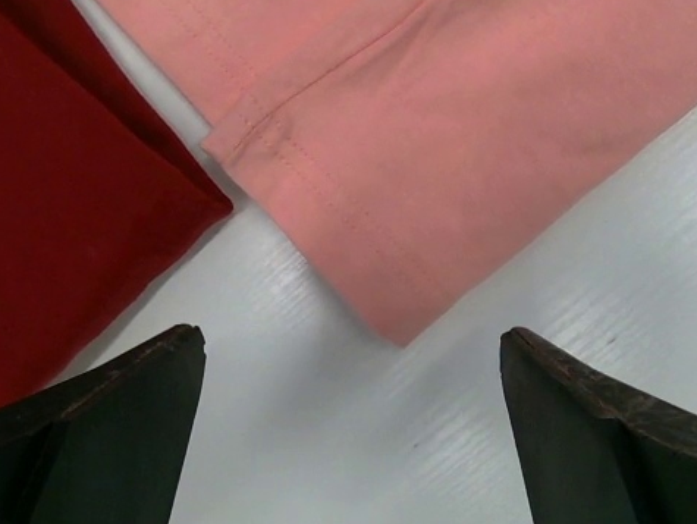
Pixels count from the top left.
What's the range from the camera to the point at (477, 391)?
200 mm.

need distance the point at (458, 471) to the point at (592, 392)
123 mm.

Which object lies further away from the lens, the point at (592, 392) or the point at (44, 285)?
The point at (44, 285).

Could you estimate how far the point at (611, 66) is from the camera?
172 mm.

How far is it from the point at (44, 285) over to the point at (369, 520)?
142 mm.

Does the point at (386, 184) lie beyond 400 mm of the camera? Write 1 for yes and 0 for no.
0

Depth reading at the point at (369, 520)?
214 mm.

